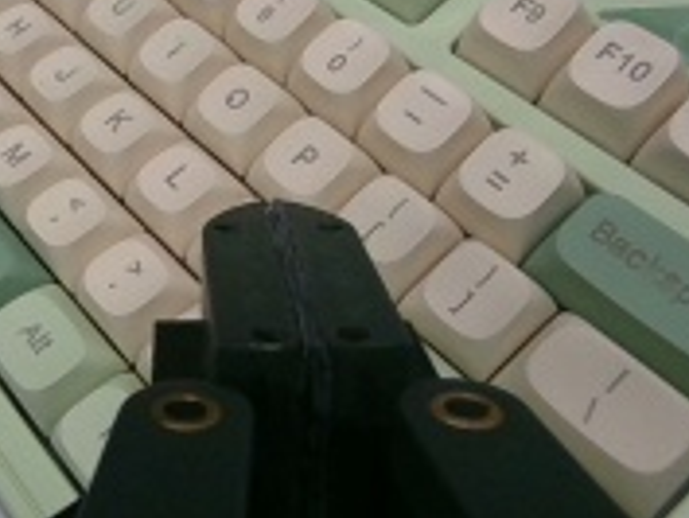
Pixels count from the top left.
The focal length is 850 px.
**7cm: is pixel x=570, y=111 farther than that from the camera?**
yes

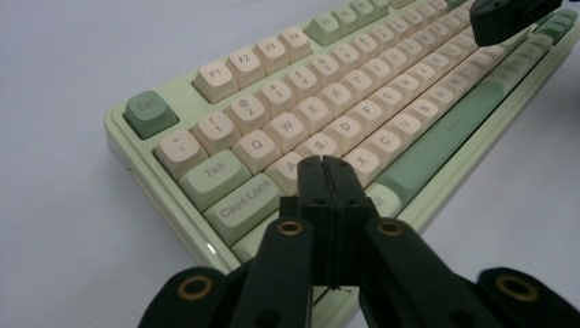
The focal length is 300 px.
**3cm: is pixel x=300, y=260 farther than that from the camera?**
yes

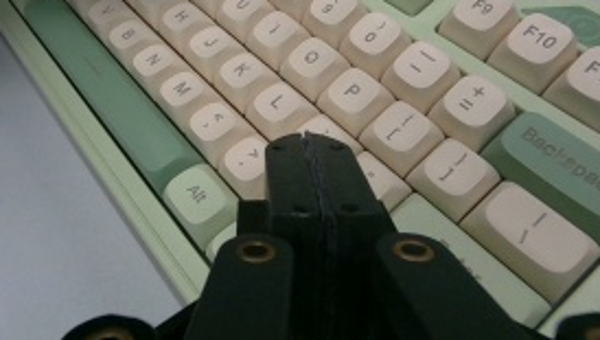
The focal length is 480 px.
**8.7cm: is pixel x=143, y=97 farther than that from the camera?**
yes

